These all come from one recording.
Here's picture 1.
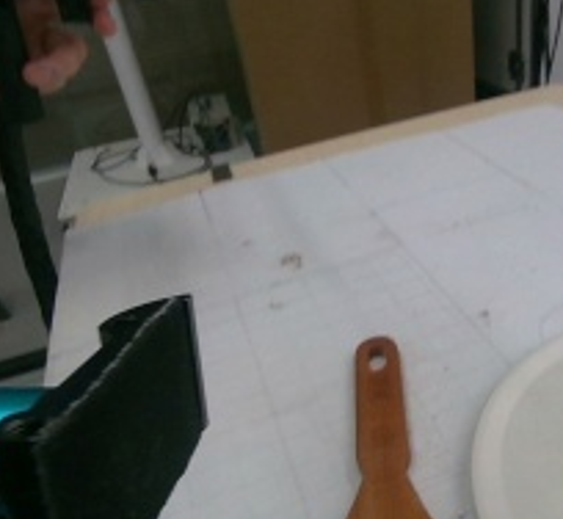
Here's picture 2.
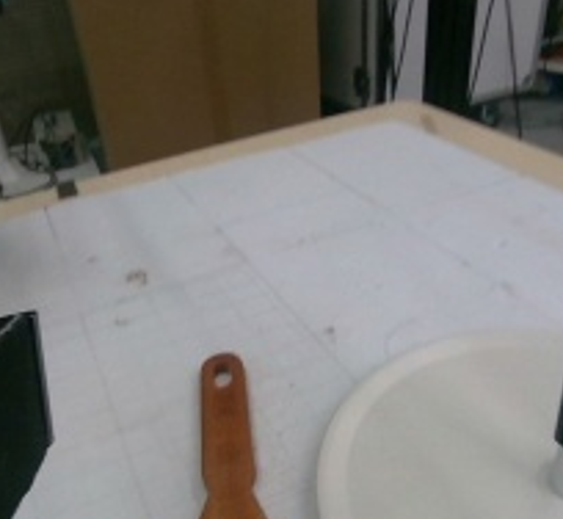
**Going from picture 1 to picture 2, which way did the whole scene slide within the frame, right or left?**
Left

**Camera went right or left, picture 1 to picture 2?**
Right

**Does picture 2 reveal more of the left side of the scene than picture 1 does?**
No

